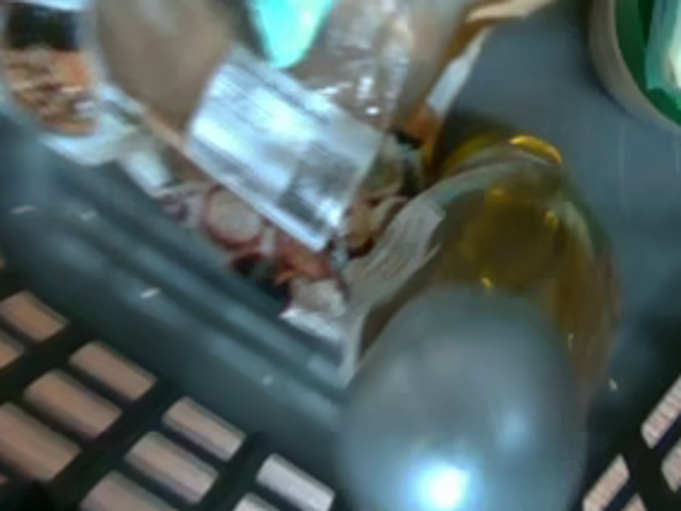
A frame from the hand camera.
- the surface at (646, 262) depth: 0.237 m
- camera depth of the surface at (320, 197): 0.213 m
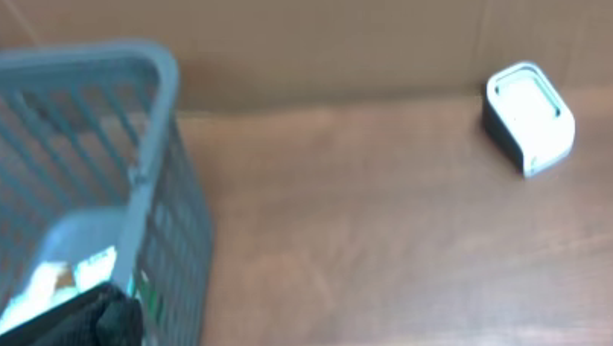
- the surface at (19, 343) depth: 0.078 m
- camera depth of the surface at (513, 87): 0.646 m
